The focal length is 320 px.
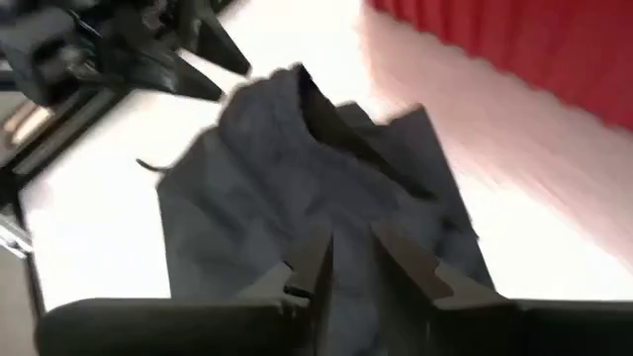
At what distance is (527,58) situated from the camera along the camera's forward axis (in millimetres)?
264

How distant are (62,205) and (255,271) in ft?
1.03

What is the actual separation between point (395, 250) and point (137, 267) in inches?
13.89

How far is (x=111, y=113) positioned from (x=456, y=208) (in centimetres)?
47.1

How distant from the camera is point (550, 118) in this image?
10.58 inches

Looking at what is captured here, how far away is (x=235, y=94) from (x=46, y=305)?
1.061 ft

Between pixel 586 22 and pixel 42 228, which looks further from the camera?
pixel 42 228

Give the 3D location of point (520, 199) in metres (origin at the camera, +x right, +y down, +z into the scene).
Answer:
(0.160, 0.015, 0.252)

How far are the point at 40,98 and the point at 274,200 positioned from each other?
18.4 centimetres

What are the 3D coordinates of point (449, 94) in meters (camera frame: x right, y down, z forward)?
(0.126, -0.083, 0.308)

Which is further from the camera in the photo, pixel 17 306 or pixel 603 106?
pixel 17 306

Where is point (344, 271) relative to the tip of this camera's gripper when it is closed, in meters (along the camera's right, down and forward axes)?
(0.010, 0.056, 0.151)

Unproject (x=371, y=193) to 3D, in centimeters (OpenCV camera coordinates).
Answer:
(4.4, 1.1, 27.3)

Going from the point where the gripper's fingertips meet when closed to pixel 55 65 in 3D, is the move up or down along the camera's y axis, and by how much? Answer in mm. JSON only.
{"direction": "up", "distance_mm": 87}

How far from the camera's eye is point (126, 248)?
0.36 m

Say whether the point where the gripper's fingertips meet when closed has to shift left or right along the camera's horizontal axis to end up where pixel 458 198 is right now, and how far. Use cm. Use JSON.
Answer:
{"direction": "right", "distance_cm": 10.4}

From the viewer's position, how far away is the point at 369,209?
10.68 inches

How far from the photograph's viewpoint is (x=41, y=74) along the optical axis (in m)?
0.18

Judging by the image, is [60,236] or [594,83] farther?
[60,236]

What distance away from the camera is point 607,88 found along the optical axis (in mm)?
229

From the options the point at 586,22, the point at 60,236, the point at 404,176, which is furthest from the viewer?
the point at 60,236

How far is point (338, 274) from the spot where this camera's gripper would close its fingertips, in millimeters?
163

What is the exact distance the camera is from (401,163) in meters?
0.29

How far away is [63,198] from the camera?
421 mm

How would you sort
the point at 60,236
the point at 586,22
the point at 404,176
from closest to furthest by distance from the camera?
the point at 586,22 → the point at 404,176 → the point at 60,236

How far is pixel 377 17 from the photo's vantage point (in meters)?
0.38

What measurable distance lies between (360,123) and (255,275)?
0.18 m
